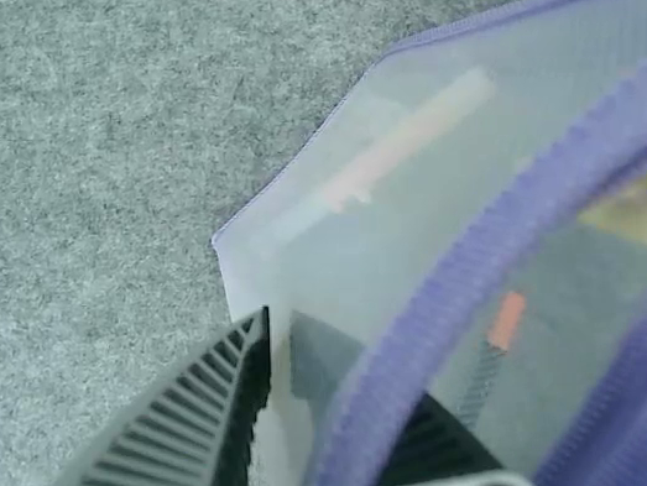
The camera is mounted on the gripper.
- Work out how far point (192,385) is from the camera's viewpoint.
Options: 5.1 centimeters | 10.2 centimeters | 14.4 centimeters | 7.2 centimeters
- 10.2 centimeters
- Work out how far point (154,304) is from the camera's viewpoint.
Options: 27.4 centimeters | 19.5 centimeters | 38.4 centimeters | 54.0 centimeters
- 27.4 centimeters
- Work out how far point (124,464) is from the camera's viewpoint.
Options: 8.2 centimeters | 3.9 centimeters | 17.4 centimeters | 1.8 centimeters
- 8.2 centimeters
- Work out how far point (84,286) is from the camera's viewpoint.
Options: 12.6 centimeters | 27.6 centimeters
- 27.6 centimeters
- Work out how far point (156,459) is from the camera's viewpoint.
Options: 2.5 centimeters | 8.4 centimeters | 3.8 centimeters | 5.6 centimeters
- 8.4 centimeters
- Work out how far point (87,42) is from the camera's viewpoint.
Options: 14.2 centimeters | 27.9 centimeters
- 27.9 centimeters
